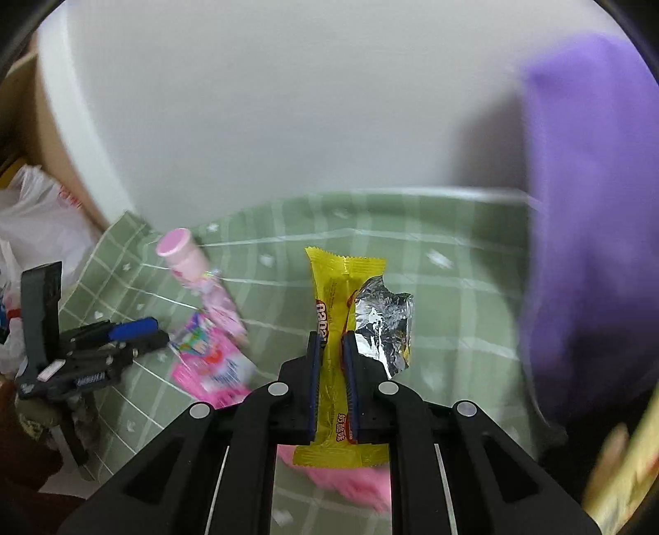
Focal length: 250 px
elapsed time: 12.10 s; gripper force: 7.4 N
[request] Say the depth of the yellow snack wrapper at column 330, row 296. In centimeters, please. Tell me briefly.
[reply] Approximately 12.0 centimetres.
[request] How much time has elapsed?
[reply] 12.10 s
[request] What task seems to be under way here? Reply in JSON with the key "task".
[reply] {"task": "picking up a torn yellow wrapper with a gripper"}
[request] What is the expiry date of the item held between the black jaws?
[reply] The photo doesn't show an expiry date, so I can't tell.
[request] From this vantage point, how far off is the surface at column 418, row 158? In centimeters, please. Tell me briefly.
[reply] Depth: 19.9 centimetres.
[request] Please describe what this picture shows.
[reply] A black gripper holds a torn yellow wrapper above a green cloth with white lines, with pink items lying on the cloth, purple fabric on the right, and another black gripper on the left.
